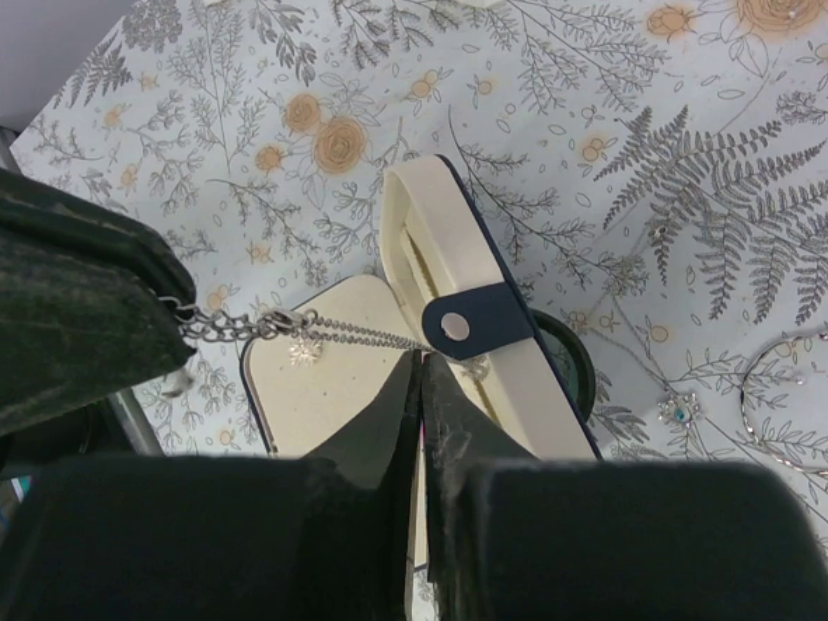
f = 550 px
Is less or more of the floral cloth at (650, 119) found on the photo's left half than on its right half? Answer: Less.
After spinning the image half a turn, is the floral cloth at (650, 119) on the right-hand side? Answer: No.
